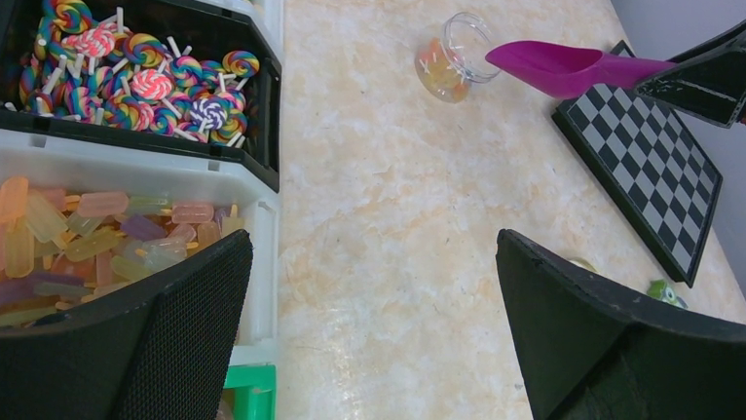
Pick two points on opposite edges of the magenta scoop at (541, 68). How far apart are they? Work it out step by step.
True span: about 14.4 cm
Edges: (487, 61), (636, 82)
Span in the image = sqrt((636 - 487)^2 + (82 - 61)^2) = 150 px
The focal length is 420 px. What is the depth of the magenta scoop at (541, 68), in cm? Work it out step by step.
Distance = focal length * true span / span in the image = 420 * 14.4 / 150 = 40.3 cm
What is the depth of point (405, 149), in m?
0.446
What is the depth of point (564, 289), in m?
0.096
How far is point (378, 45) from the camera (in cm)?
48.1
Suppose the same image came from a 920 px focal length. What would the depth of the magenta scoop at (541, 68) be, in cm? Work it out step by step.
Distance = focal length * true span / span in the image = 920 * 14.4 / 150 = 88.3 cm
